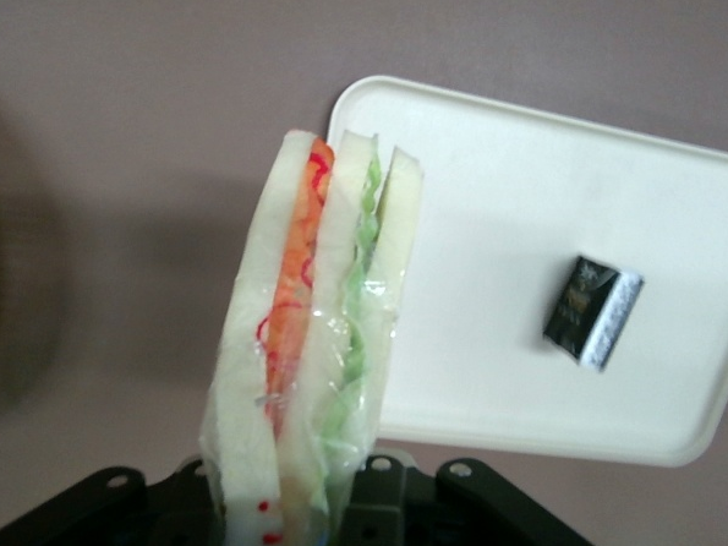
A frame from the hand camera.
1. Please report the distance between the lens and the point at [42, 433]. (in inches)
14.3
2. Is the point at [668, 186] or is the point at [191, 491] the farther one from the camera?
point at [668, 186]
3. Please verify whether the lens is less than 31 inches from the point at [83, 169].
Yep
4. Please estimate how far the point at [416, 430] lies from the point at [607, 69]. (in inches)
12.3
